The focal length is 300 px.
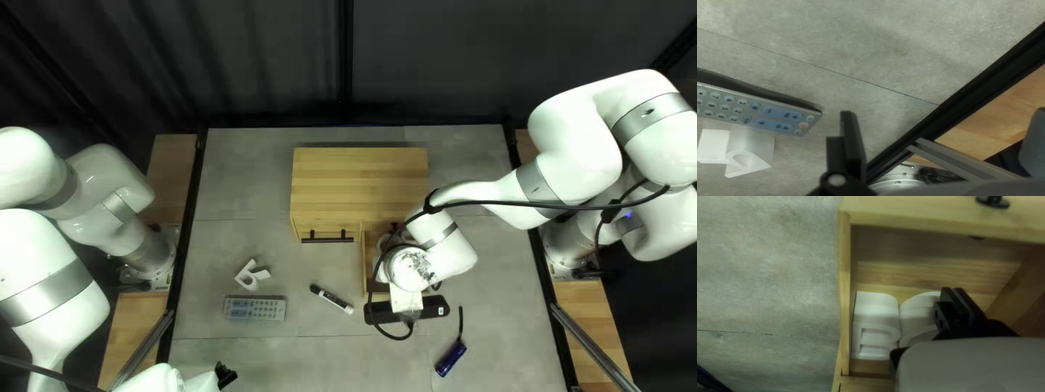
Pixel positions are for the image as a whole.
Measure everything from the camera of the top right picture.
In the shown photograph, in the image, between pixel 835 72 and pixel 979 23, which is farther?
pixel 835 72

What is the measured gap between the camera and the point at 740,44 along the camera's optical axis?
0.815 feet

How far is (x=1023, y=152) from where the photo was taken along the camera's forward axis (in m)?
0.17

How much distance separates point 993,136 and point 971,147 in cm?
3.1

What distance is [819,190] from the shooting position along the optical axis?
0.11 m

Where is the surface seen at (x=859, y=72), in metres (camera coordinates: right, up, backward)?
(-0.012, 0.024, -0.290)

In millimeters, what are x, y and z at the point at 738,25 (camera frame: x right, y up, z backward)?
(-104, 57, -233)

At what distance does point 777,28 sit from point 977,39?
166 millimetres

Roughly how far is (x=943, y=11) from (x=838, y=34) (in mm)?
82

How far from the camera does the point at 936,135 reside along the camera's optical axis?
0.35 m

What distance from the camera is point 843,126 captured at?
5.30 inches

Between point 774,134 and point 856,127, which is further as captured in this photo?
point 774,134

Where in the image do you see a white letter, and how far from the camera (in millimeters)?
(749, 148), 309 millimeters

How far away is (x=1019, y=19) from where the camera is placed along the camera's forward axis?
0.868 feet

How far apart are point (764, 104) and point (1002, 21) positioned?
0.698ft

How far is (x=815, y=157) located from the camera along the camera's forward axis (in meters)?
0.41

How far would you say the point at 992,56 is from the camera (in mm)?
295

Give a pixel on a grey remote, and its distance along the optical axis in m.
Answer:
(736, 103), 0.267 m
